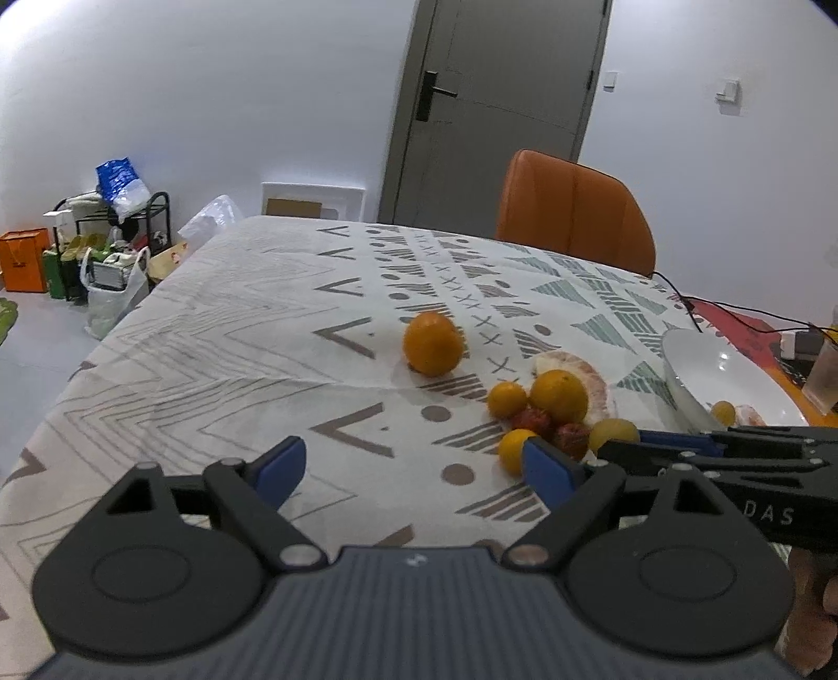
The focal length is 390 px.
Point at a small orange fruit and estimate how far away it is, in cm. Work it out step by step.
Position in the image: (432, 343)
Edges: (417, 315), (446, 372)
Apparent size = √((446 − 417)² + (372 − 315)²) = 64 px
Physical size ≈ 4.1 cm
Depth = focal length × physical size / apparent size = 390 × 4.1 / 64 = 25.0 cm
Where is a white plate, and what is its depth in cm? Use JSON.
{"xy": [708, 371], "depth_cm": 32.4}
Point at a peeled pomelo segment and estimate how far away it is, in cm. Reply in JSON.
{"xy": [601, 407], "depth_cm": 24.1}
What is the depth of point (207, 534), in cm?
5.9
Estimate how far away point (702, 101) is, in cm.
82.8
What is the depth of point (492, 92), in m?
1.406
